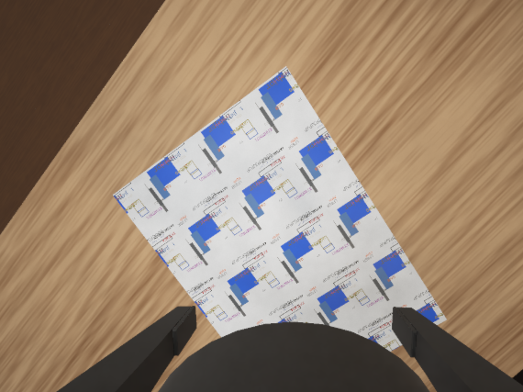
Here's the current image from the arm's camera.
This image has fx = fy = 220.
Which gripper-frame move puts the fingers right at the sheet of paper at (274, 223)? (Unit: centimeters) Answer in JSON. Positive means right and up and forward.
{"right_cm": -1.9, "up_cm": 3.3, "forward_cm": 10.5}

